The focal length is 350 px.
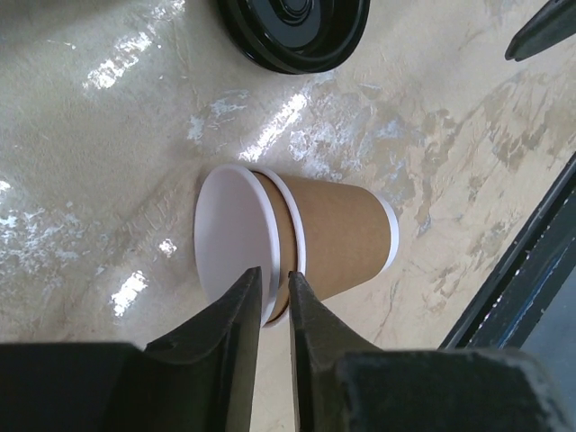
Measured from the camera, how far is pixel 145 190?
200 millimetres

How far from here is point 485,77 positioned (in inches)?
12.36

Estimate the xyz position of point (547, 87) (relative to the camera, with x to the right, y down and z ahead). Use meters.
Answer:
(0.267, -0.138, 0.365)

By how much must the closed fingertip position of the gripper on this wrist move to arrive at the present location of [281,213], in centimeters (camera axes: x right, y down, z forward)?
(0.3, -2.7, 1.0)

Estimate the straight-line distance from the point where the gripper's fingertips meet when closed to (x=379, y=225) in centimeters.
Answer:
8.5

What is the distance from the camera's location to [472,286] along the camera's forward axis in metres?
0.392

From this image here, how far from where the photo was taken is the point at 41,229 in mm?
180

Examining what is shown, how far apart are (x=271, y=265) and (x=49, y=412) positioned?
124 millimetres

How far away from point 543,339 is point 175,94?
58.0 cm

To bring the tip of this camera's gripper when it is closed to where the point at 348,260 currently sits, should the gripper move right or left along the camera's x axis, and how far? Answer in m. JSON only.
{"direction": "right", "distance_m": 0.037}

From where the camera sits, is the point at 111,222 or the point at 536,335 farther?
the point at 536,335

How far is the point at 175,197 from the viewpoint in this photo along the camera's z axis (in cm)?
20.9

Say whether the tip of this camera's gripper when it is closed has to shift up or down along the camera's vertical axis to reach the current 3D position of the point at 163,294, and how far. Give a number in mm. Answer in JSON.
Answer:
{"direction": "down", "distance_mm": 23}

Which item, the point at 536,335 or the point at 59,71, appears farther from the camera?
the point at 536,335

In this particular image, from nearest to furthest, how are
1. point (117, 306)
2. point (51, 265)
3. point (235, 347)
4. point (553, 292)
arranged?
point (235, 347)
point (51, 265)
point (117, 306)
point (553, 292)

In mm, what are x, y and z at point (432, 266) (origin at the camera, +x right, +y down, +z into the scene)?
(138, 48, 347)

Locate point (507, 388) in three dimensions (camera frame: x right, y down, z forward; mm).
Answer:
(19, 15, 31)

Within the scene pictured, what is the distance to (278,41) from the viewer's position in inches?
6.91

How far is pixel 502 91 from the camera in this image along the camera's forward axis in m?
0.331

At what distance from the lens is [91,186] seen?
0.186m

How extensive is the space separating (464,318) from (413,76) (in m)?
0.280

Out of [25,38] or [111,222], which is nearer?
[25,38]

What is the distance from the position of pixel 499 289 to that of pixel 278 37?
0.396m

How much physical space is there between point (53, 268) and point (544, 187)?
490 mm

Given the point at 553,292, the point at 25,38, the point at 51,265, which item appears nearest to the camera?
the point at 25,38

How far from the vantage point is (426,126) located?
29.4 centimetres

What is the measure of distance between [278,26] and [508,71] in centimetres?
25.6
